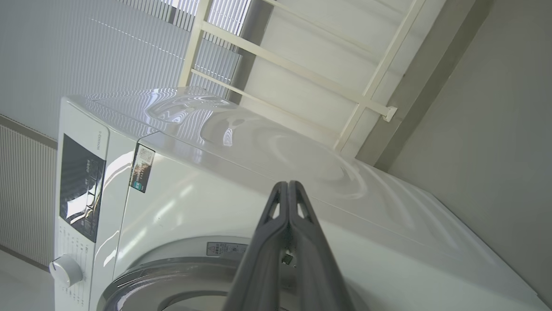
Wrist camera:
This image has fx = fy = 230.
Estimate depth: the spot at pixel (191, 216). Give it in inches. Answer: 11.4 inches.
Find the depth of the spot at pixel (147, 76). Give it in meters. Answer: 1.015 meters.
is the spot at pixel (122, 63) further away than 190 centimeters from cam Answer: No.
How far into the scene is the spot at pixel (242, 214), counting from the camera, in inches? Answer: 11.0 inches.
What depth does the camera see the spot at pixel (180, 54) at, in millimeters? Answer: 973 millimeters.
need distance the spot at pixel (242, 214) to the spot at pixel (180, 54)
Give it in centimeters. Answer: 92.1 centimeters.
